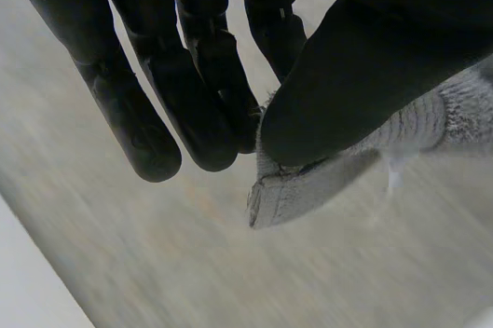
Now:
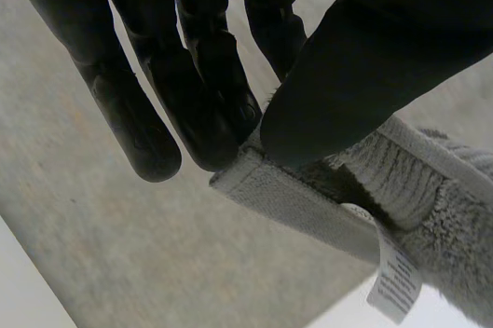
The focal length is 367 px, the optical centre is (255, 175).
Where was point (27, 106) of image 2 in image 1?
[68, 139]
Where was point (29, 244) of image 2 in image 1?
[80, 293]
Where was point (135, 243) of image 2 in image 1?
[197, 284]
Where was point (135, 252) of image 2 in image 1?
[198, 294]
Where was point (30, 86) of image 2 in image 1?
[69, 116]
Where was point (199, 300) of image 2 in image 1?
out of view
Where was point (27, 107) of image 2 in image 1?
[68, 140]
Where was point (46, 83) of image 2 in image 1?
[85, 111]
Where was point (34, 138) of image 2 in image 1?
[78, 173]
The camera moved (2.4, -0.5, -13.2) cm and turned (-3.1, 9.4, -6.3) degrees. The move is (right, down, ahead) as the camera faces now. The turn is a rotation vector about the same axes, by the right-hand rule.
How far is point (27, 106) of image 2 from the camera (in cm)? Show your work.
Match in image 1: (68, 139)
Lens distortion: small
With the camera's turn undone = (68, 139) rotated by (3.1, -9.4, 6.3) degrees = (-11, 88)
Shift in x = -11 − 27 = -38 px
Pixels from centre = -11 − 255 = -266 px
Depth = (focal length × move right − pixels from centre × move ahead) / shift = (367 × 2.4 − (-266) × (-13.2)) / (-38) = (880.8 − 3511.2) / (-38) = -2630.4 / (-38) = 69.2 cm
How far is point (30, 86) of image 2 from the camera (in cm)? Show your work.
Match in image 1: (69, 116)
Lens distortion: small
With the camera's turn undone = (69, 116) rotated by (3.1, -9.4, 6.3) degrees = (-7, 62)
Shift in x = -7 − 30 = -37 px
Pixels from centre = -7 − 255 = -262 px
Depth = (focal length × move right − pixels from centre × move ahead) / shift = (367 × 2.4 − (-262) × (-13.2)) / (-37) = (880.8 − 3458.4) / (-37) = -2577.6 / (-37) = 69.7 cm
